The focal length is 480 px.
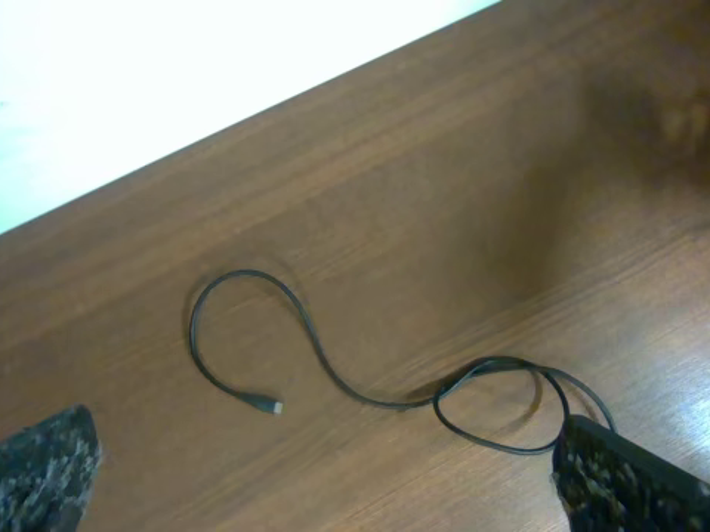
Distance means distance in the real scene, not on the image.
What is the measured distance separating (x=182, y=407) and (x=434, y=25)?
593mm

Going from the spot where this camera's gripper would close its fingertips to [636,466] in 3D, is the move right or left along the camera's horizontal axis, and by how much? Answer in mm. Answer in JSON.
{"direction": "right", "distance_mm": 48}

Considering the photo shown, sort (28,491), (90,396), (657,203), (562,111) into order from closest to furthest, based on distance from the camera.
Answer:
(28,491)
(90,396)
(657,203)
(562,111)

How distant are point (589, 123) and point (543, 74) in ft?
0.303

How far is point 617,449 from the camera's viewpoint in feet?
0.261

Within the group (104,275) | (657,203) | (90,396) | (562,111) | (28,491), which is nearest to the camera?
(28,491)

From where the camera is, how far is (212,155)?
2.013 feet

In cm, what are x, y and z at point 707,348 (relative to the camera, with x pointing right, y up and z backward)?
(38.6, -9.0, -53.7)

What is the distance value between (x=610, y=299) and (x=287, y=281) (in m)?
0.368

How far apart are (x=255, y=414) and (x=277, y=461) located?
0.054 meters

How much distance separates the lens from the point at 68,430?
82 millimetres

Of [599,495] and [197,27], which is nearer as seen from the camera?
[599,495]

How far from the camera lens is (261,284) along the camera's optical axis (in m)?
0.557

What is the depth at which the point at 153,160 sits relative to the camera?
0.607m

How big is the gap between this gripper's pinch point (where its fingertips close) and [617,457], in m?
0.050

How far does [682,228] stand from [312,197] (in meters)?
0.445

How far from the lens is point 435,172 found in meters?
0.608

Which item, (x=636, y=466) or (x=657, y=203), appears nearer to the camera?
(x=636, y=466)

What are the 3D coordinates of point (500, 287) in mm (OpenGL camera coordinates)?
(166, -25, -558)

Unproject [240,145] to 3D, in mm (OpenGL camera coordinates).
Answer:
(-149, 157, -619)

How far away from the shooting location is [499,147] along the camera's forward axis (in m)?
0.621

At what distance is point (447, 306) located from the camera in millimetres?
550

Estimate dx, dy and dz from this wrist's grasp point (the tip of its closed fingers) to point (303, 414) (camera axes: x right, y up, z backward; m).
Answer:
(-0.050, -0.124, -0.415)

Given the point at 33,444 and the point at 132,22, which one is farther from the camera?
the point at 132,22

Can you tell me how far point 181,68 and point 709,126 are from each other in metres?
0.656

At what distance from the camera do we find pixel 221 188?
0.598m

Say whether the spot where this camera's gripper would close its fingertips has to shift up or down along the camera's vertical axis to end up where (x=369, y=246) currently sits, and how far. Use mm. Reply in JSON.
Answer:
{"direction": "up", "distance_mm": 58}
